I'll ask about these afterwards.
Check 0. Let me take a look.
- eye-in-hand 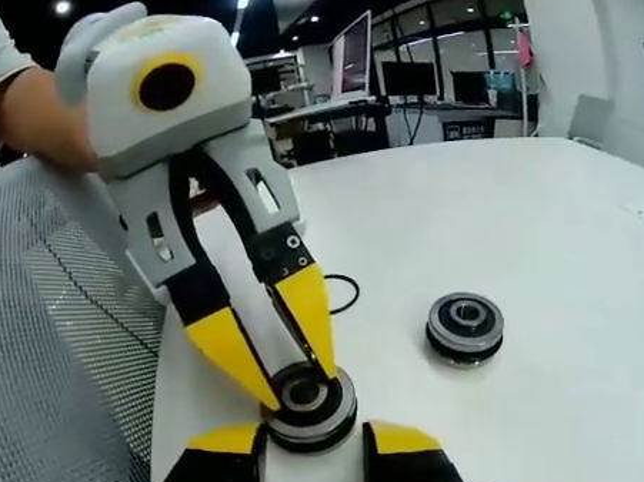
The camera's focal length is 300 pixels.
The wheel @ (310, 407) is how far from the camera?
10.4 cm.
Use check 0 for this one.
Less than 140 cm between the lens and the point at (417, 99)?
Nope.
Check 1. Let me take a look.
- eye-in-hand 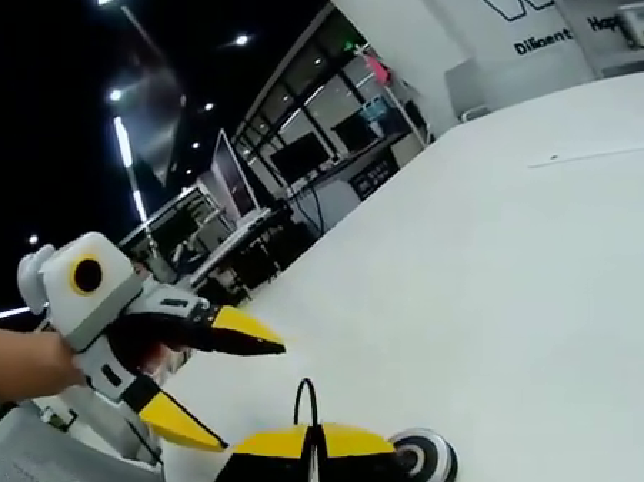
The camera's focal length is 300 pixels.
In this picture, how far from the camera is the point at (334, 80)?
354.9 cm.
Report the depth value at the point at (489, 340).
16.6 cm.
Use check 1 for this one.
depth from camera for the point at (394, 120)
243.3 cm.
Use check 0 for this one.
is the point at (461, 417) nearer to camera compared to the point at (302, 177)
Yep.
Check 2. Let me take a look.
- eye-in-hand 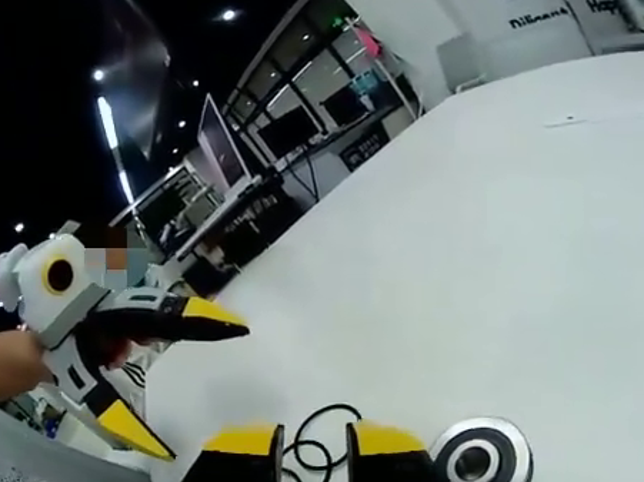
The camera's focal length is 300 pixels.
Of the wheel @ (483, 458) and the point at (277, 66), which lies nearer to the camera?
The wheel @ (483, 458).
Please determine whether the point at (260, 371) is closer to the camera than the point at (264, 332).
Yep.
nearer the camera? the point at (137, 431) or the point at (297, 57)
The point at (137, 431).
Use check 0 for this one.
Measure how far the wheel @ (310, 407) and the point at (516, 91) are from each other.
276.6 cm.
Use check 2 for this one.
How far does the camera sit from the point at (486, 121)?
44.8 cm.
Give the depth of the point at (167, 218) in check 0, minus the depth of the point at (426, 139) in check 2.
-45.3 cm.
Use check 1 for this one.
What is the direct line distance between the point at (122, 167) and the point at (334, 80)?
304.9 cm.
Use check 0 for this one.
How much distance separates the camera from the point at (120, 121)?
8.8 cm.
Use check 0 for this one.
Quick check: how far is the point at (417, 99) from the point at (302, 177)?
244.8 cm.
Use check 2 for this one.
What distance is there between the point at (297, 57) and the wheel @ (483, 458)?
436.7 cm.
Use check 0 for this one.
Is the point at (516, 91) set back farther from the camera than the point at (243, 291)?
Yep.
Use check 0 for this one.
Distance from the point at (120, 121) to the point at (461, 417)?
18.3 cm.
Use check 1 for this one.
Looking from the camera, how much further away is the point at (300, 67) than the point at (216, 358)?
328.4 cm.
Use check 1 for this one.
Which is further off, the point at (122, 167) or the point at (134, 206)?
The point at (134, 206).
